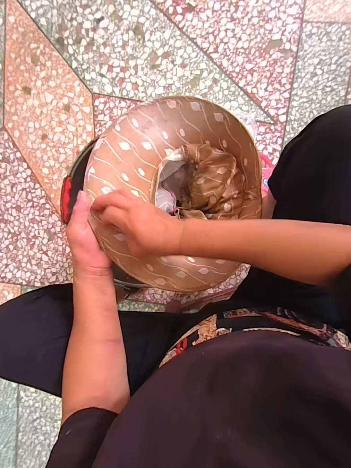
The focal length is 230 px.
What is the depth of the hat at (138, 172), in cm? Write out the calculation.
Edges: (172, 96), (172, 291)
True size ≈ 36.7 cm
Apparent size = 291 - 96 = 195 px
Distance from the camera = focal length × true size / apparent size = 230 × 36.7 / 195 = 43.3 cm
